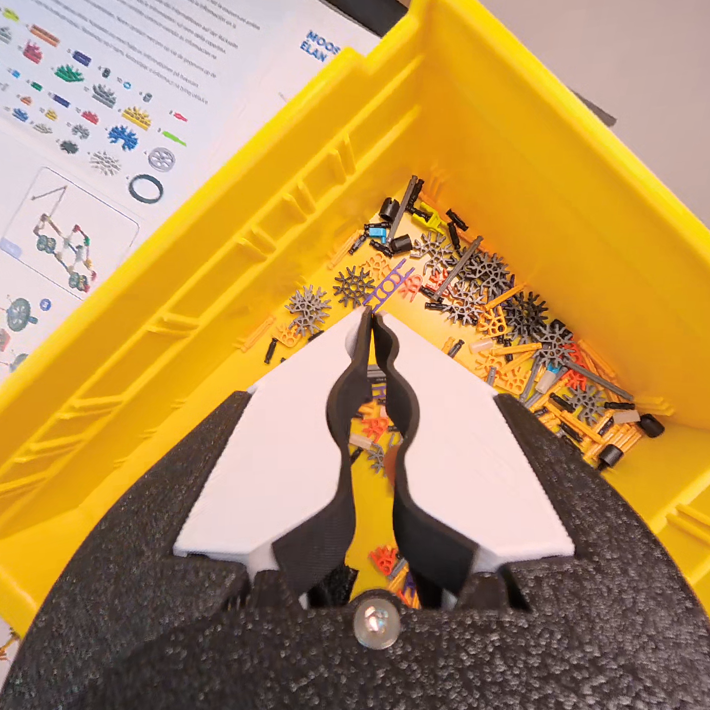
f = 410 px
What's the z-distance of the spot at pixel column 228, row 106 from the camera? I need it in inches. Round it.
9 in

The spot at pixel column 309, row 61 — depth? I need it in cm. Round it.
23 cm

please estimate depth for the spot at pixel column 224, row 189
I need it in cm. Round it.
13 cm

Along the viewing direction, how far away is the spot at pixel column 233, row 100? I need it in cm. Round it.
23 cm

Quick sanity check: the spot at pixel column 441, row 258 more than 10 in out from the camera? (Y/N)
N

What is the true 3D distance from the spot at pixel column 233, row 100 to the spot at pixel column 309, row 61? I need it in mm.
46 mm

